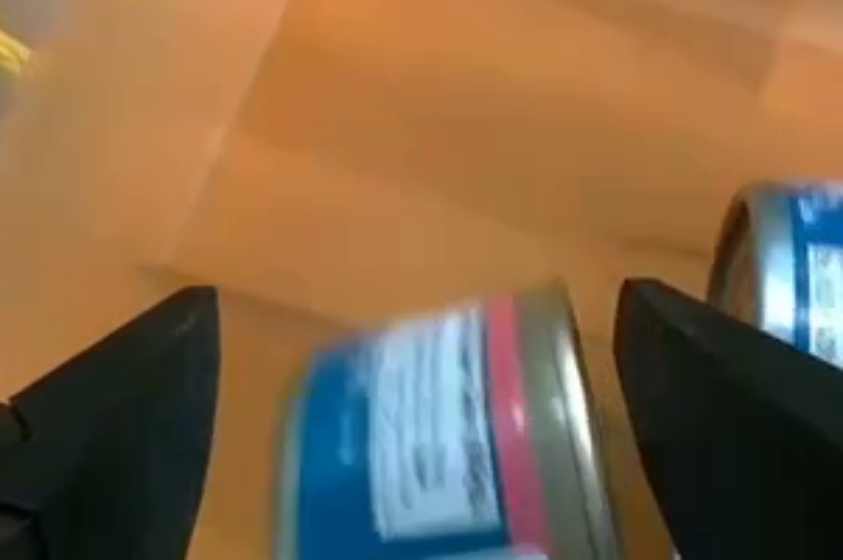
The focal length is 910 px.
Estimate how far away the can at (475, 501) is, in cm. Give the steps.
Actual size: about 4.3 cm
Endpoints: (277, 526), (602, 486)
Size in pixels = sqrt((602 - 277)^2 + (526 - 486)^2) = 327 px
Distance from the camera = focal length * actual size / size in pixels = 910 * 4.3 / 327 = 12.0 cm
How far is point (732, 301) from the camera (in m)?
0.136
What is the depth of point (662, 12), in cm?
21.6
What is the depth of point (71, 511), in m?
0.063
